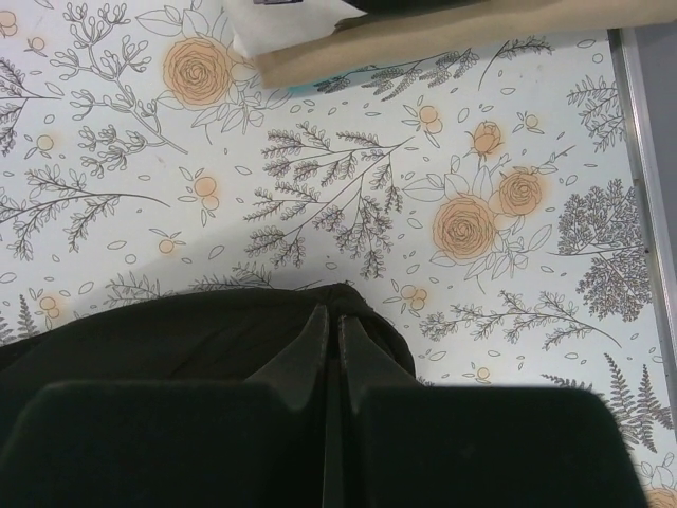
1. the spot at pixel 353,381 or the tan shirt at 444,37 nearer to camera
the spot at pixel 353,381
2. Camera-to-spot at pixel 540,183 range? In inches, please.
10.0 inches
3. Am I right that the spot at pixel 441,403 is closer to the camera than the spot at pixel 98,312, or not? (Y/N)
Y
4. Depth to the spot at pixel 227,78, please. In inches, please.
9.4 inches
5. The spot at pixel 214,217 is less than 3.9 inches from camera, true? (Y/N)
N
